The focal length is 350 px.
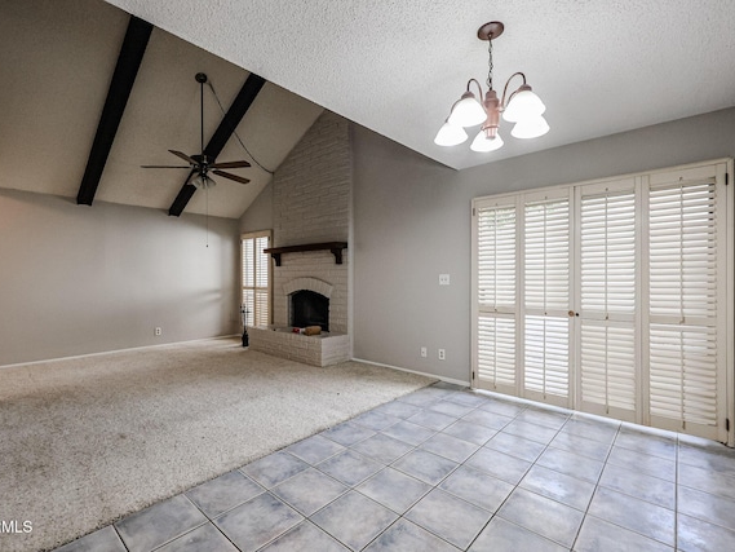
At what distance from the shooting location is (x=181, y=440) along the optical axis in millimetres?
2635

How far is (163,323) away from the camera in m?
6.30

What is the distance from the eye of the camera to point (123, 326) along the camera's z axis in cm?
580

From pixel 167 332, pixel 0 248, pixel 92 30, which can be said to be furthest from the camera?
pixel 167 332

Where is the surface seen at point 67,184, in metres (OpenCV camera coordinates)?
(-4.47, -1.36, 5.04)

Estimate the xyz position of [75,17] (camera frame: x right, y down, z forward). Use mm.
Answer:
(-2845, -2511, 3299)

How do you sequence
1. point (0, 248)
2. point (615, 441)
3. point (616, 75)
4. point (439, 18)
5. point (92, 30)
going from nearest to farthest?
point (439, 18), point (616, 75), point (615, 441), point (92, 30), point (0, 248)

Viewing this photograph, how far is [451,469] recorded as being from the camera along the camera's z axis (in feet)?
7.52

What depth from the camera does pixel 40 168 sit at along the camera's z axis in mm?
4634

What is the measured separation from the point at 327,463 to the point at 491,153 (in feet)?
10.4

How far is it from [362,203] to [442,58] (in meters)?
3.08

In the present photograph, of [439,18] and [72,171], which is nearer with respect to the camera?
[439,18]

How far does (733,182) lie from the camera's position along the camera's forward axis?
8.80 feet

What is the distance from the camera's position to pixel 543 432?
9.46 ft

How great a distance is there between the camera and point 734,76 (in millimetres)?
2327

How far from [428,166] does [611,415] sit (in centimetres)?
312

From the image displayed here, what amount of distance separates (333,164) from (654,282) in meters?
4.17

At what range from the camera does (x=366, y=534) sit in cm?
171

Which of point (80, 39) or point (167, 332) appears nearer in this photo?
point (80, 39)

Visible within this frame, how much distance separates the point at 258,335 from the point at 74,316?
9.27ft

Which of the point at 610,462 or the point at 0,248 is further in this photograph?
the point at 0,248

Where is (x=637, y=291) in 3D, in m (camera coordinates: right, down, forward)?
(2.22, 0.13, 3.01)

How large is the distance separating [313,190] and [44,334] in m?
4.58
